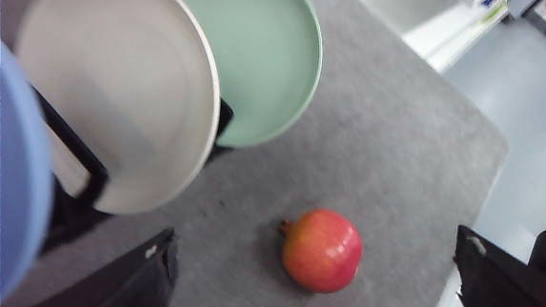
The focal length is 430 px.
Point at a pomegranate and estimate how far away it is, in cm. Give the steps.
Position in the image: (322, 247)
Opposite edges: (319, 209), (325, 291)
Size in the image = sqrt((325 - 319)^2 + (291 - 209)^2) = 82 px
True size ≈ 8.0 cm
Depth = focal length * true size / size in the image = 430 * 8.0 / 82 = 42.0 cm
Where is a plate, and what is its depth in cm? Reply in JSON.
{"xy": [254, 14], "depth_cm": 48.1}
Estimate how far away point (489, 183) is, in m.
0.761
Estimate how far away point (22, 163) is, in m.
0.233
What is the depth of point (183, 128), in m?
0.364
